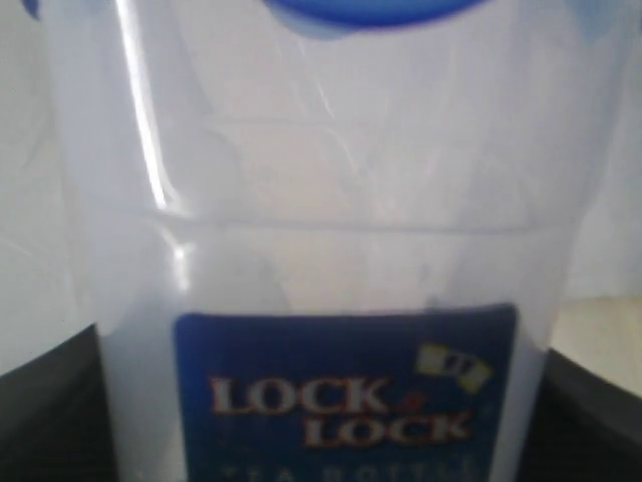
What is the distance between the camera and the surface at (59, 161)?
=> 415 mm
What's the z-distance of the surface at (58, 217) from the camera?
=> 405 mm
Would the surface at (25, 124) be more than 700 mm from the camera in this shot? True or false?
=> false
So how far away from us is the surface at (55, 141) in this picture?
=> 418 mm
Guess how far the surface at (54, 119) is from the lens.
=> 421 mm
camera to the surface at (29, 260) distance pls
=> 389 mm
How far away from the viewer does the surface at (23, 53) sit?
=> 423 mm
